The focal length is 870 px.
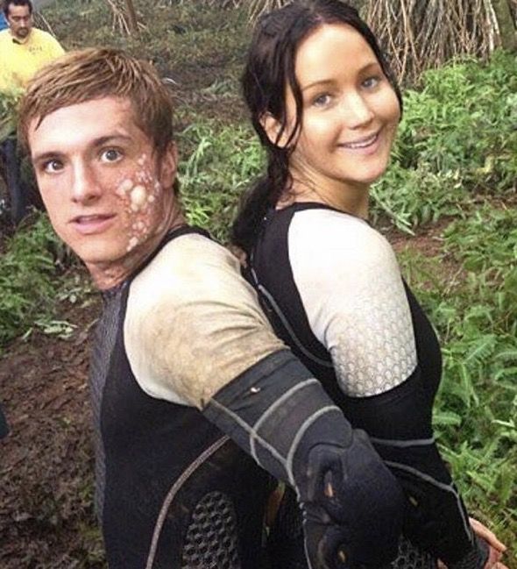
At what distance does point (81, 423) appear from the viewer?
4.27m

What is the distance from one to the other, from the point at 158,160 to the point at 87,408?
10.7 ft

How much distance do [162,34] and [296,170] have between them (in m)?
12.1

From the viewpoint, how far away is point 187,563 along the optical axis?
1288 mm

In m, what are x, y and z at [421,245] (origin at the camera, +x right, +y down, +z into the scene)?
(0.99, -0.24, 5.32)

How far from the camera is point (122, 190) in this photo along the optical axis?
130 centimetres

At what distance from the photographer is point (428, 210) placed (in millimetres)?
5539

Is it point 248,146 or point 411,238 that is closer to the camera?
point 411,238

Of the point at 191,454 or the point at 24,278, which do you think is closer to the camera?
the point at 191,454

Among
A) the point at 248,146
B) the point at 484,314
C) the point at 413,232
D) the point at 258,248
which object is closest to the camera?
the point at 258,248

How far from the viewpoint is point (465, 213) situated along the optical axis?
5438mm

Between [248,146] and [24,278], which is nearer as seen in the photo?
[24,278]

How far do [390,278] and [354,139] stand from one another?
31 cm

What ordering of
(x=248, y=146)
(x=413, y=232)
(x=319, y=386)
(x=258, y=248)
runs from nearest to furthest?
(x=319, y=386), (x=258, y=248), (x=413, y=232), (x=248, y=146)

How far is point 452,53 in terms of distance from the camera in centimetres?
851

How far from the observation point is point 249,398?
1092 millimetres

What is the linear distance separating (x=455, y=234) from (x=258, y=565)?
4.00m

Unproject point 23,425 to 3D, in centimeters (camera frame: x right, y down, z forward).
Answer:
(-118, 71, 437)

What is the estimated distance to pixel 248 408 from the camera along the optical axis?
109 centimetres

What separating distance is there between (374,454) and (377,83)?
0.66 metres

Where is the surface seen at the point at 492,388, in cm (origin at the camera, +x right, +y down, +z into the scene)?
(96, 43, 357)

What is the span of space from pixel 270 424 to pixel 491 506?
7.05 ft

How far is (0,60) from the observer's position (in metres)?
7.14
